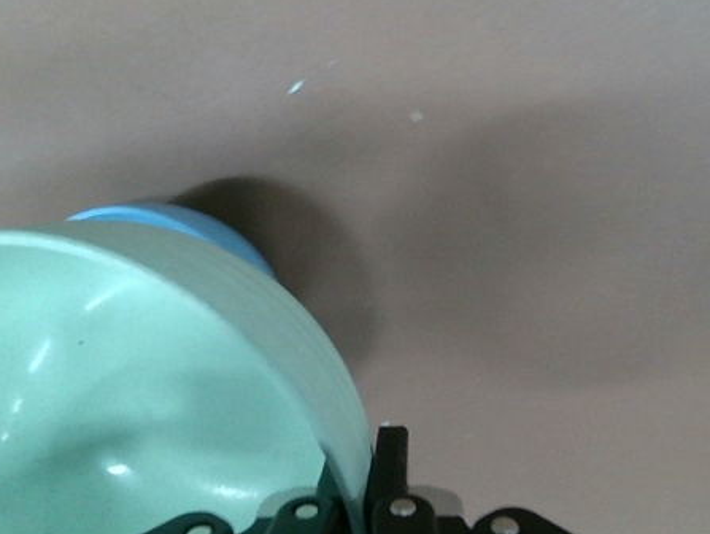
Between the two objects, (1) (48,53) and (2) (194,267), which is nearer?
(2) (194,267)

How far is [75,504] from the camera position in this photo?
187mm

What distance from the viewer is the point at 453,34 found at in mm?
257

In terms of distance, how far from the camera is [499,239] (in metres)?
0.284

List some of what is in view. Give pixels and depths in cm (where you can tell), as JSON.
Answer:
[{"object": "green bowl", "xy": [89, 410], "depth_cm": 18.6}, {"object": "blue bowl", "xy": [177, 224]}]

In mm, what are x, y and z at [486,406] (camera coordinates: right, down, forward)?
(69, 72, 319)

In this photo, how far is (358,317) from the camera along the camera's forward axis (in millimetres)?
320

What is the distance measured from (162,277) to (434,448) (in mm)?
250

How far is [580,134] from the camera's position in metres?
0.257

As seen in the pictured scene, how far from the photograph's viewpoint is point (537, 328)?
0.295 meters

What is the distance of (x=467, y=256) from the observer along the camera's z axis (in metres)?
0.292

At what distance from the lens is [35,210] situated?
0.354 meters

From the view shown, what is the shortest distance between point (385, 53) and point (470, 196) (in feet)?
0.246

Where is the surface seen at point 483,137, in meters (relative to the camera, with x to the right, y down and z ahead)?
(0.058, -0.058, 0.269)

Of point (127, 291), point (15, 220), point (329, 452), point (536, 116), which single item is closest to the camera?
point (329, 452)

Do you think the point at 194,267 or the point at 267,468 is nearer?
the point at 194,267

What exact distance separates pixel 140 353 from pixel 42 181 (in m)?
0.207

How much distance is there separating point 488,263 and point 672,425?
0.403 feet
